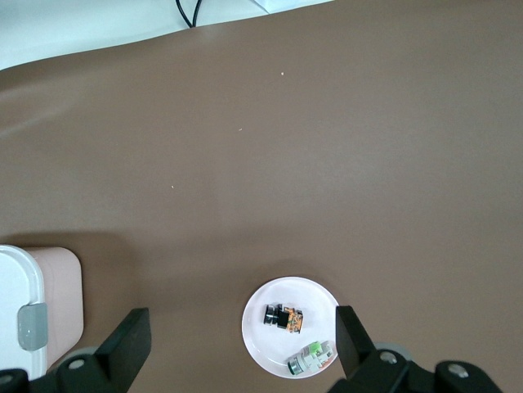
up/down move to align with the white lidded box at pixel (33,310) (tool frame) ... 5.4 in down.
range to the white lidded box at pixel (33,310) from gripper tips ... 17.7 in.
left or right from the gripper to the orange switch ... Right.
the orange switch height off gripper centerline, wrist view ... 7.7 in down.
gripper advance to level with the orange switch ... 14.5 in.
